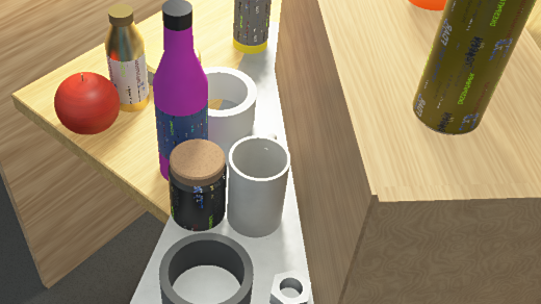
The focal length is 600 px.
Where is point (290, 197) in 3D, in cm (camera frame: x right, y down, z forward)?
(2.4, 5.5, 72.9)

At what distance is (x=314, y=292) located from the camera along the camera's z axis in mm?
625

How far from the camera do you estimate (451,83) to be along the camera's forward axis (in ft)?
1.409

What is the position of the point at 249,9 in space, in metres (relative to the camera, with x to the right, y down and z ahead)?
(-0.031, -0.203, 0.863)

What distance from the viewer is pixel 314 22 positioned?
60.0cm

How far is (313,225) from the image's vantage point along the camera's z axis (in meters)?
0.624

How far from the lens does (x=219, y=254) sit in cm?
63.5

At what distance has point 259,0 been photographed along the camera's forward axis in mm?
854

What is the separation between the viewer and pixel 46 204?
3.760 ft

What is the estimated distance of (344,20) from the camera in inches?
22.16

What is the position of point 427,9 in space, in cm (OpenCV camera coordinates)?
(14.9, -13.6, 58.5)

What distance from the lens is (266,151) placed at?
2.193 feet
